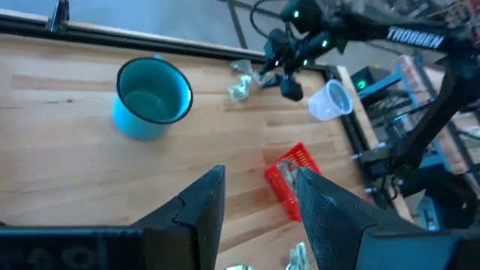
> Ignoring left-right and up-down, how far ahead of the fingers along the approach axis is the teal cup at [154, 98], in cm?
34 centimeters.
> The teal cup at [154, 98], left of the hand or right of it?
Left.
